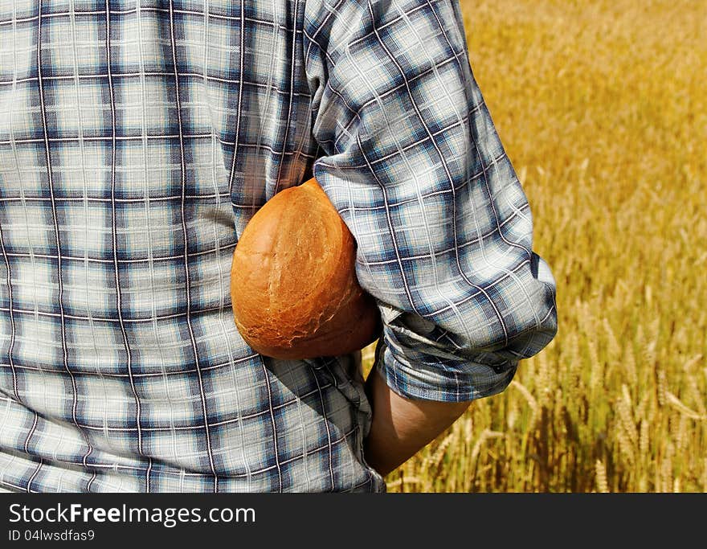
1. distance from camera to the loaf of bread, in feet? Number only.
4
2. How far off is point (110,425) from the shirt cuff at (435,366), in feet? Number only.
1
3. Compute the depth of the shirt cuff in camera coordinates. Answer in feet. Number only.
4
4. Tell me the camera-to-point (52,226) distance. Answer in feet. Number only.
4
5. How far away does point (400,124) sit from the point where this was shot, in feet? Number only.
4
